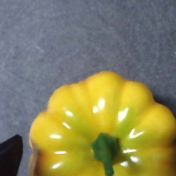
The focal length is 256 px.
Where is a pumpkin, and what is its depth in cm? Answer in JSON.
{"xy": [106, 148], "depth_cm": 11.3}
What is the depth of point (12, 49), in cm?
18.4
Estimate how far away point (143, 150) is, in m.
0.120
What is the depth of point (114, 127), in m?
0.122
